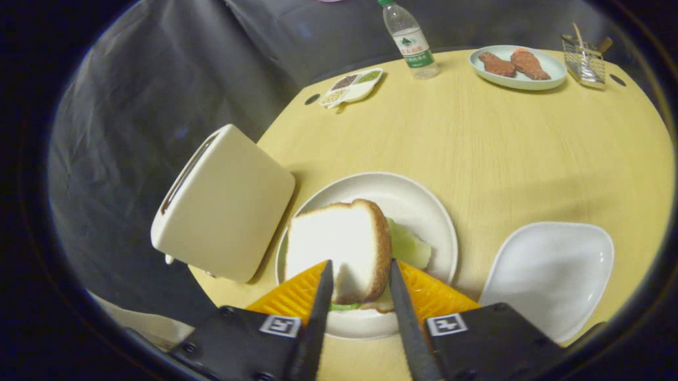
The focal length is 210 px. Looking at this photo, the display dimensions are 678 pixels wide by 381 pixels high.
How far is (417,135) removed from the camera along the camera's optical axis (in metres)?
0.28

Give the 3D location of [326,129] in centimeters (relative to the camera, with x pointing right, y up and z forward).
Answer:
(-2.8, 14.2, 41.8)

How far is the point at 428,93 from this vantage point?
0.33m

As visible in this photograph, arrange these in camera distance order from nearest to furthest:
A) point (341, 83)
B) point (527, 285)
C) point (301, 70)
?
point (527, 285) → point (341, 83) → point (301, 70)

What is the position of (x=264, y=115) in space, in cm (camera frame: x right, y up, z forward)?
(-31.5, 34.1, 79.1)

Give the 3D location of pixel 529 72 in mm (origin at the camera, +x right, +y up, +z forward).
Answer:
(327, 242, 203)

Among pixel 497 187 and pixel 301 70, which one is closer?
pixel 497 187

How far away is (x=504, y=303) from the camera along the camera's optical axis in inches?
2.37

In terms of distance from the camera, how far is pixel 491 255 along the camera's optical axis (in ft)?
0.50

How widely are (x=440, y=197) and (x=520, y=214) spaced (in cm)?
9.3

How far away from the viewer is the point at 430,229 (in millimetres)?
196

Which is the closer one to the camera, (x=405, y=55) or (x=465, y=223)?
(x=465, y=223)

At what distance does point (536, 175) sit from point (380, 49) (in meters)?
0.66

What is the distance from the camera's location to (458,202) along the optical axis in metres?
0.20

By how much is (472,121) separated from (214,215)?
377 millimetres

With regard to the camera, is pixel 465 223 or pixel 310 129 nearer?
pixel 465 223

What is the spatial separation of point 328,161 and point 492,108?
28.0 cm

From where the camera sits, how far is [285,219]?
1.089 ft

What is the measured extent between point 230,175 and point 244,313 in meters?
0.23

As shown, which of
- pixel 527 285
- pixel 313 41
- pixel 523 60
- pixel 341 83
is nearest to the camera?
pixel 527 285

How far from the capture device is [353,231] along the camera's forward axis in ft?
0.49

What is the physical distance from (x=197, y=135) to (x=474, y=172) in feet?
2.73

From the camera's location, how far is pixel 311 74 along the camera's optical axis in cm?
73.1
